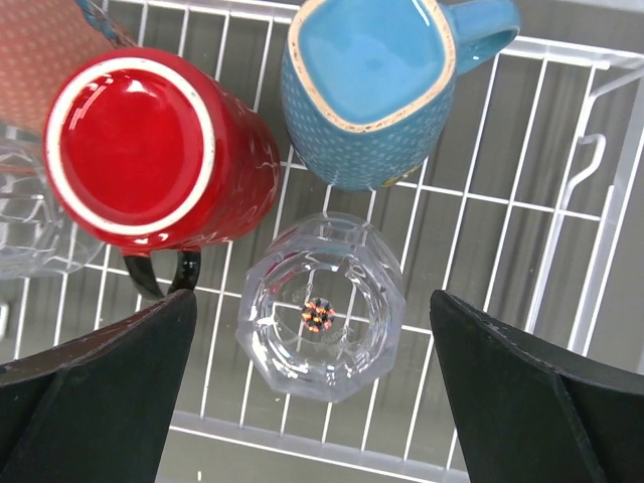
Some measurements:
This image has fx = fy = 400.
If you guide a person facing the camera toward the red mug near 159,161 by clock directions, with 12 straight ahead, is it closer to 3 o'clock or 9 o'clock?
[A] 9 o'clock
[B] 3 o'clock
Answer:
B
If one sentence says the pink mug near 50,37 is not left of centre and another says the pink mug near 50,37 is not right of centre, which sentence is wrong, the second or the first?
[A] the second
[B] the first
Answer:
B
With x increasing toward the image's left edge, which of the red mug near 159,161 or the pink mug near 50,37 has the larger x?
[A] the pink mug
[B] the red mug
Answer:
A
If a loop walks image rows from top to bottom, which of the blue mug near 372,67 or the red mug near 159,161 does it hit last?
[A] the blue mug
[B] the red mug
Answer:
B
